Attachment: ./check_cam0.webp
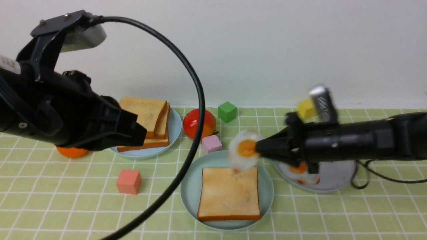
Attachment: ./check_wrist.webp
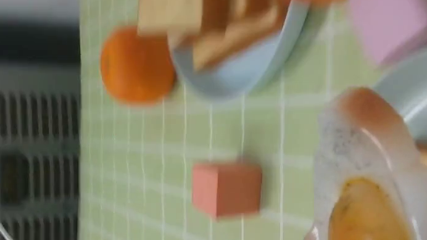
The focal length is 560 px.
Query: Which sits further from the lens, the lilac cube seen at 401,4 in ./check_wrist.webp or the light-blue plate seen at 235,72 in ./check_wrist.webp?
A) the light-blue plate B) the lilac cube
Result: A
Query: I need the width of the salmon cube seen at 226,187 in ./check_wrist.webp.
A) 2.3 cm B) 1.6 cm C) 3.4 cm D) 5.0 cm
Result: D
